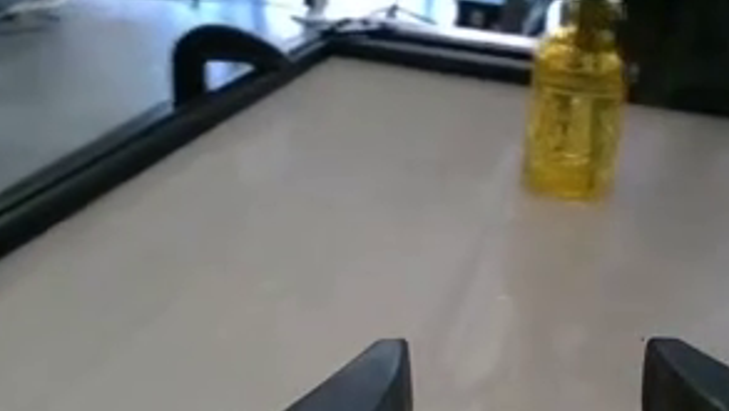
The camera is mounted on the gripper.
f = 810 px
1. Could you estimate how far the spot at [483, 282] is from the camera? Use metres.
Approximately 0.444 m.
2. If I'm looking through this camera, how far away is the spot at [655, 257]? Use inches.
The depth is 18.5 in.
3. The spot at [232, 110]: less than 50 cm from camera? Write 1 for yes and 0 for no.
0
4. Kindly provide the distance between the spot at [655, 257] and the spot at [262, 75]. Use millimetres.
Close to 386 mm.
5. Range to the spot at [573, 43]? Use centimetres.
Looks like 52.4 cm.
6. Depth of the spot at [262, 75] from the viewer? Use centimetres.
Looks like 71.6 cm.
